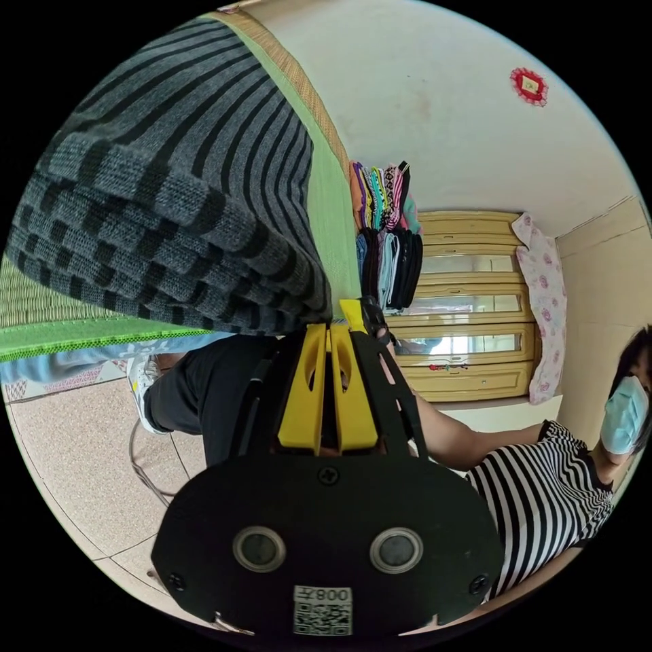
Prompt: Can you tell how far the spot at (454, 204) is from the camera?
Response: Approximately 1.25 metres.

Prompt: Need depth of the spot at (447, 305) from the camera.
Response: It's roughly 1.52 metres from the lens.

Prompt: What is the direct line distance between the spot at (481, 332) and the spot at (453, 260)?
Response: Just about 0.69 metres.

